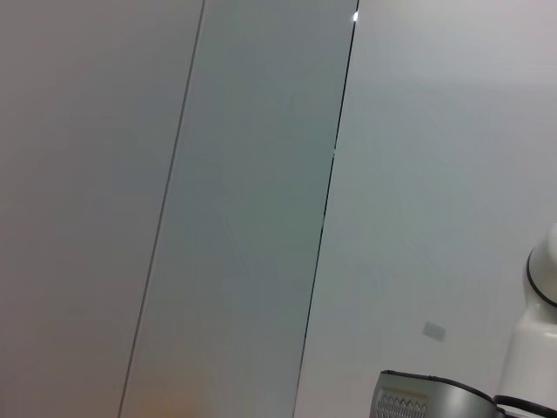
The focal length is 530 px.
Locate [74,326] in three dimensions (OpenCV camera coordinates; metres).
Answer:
(-0.166, 0.096, 0.448)

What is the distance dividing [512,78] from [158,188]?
578mm

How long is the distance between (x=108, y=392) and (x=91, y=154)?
8.49 inches

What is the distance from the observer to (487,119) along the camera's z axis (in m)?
0.808

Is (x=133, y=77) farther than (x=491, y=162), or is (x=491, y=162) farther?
(x=491, y=162)

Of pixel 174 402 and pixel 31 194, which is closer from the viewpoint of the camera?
pixel 31 194

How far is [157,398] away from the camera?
54.5 centimetres

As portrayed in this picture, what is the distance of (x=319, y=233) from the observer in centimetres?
87.7

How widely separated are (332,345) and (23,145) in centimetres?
58.0

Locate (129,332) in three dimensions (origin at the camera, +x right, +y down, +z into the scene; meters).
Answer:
(-0.135, 0.114, 0.504)

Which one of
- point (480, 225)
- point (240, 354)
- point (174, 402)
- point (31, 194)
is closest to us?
point (31, 194)

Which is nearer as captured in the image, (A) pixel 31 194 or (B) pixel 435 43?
(A) pixel 31 194

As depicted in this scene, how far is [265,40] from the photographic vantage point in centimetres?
68.4

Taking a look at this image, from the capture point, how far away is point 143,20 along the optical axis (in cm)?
49.3

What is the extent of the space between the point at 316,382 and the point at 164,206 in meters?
0.438

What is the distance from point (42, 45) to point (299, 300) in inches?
21.47

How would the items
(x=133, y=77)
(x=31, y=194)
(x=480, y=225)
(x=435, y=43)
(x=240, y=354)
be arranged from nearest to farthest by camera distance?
1. (x=31, y=194)
2. (x=133, y=77)
3. (x=240, y=354)
4. (x=480, y=225)
5. (x=435, y=43)

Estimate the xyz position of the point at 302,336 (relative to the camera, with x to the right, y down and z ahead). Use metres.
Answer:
(0.047, 0.199, 0.844)

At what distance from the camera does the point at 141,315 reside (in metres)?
0.516

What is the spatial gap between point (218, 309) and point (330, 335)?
0.270m

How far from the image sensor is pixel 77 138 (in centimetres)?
43.6

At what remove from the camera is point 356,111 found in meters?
0.903

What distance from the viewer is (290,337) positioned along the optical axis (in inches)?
31.76
